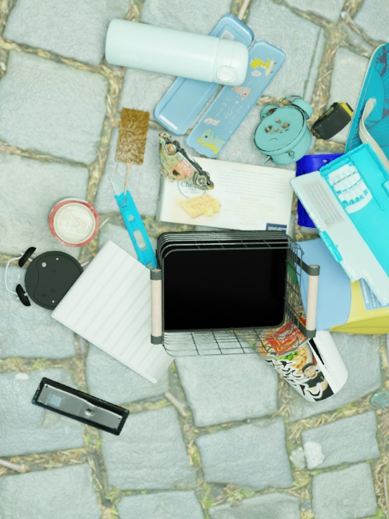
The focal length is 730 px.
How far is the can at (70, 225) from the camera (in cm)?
104.7
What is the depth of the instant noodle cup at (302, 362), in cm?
119.7
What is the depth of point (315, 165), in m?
1.136
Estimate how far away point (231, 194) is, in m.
1.125
